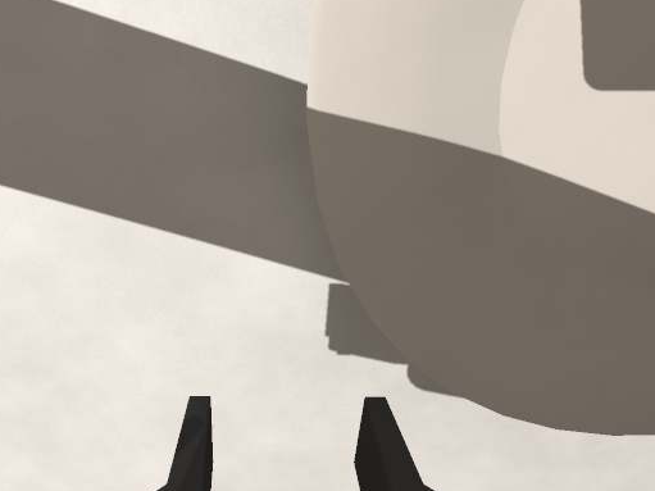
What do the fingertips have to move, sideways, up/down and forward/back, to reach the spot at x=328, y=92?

right by 11 mm, up by 72 mm, forward by 43 mm

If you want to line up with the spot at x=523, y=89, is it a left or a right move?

right

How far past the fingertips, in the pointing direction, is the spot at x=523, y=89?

60 mm

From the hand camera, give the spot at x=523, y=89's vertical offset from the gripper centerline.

up by 70 mm

